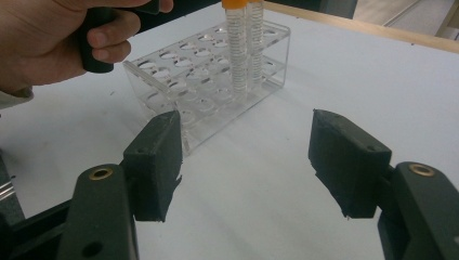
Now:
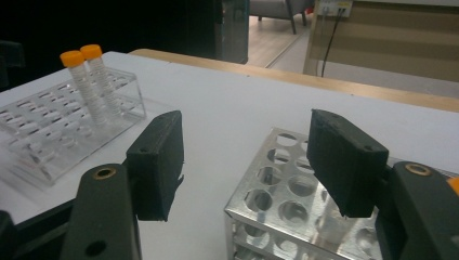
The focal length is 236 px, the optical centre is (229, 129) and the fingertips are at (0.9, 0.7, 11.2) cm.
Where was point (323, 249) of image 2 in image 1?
out of view
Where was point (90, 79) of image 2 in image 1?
[243, 30]
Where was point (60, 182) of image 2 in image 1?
[195, 153]
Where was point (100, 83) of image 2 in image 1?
[251, 37]
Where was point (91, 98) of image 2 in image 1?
[239, 55]
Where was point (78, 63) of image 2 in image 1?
[240, 5]
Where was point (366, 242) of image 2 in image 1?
out of view
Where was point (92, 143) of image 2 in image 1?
[229, 112]
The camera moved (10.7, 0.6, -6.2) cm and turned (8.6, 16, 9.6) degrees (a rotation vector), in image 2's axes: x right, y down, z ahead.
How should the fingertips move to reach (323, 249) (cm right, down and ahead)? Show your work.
Match in image 1: out of view, so can't triangulate
Depth by eye ≈ 12.9 cm
Right of the camera = (x − centre x) × depth / focal length = (323 − 229) × 12.9 / 236 = 5.1 cm
Down from the camera = (y − centre y) × depth / focal length = (249 − 129) × 12.9 / 236 = 6.6 cm
Offset = (right, down, depth) − fingertips = (5.1, 6.6, 12.9) − (0.9, 0.7, 11.2) = (4.2, 5.9, 1.7) cm
Between the fingers? no
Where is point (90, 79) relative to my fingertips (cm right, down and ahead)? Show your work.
Match in image 1: (243, 30)
Lens distortion: small
Corrected for the turn = (243, 30) rotated by (-8.6, -16, -9.6) degrees = (164, 72)
Shift in x = 164 − 90 = 74 px
Pixels from centre = 164 − 229 = -65 px
Depth = (focal length × move right − pixels from centre × move ahead) / shift = (236 × 10.7 − (-65) × (-6.2)) / 74 = (2525.2 − 403) / 74 = 2122.2 / 74 = 28.7 cm
Right of the camera ≈ -17.0 cm
Down from the camera ≈ -6.2 cm
Offset = (right, down, depth) − fingertips = (-17.0, -6.2, 28.7) − (0.9, 0.7, 11.2) = (-17.9, -6.9, 17.5) cm
Between the fingers? no
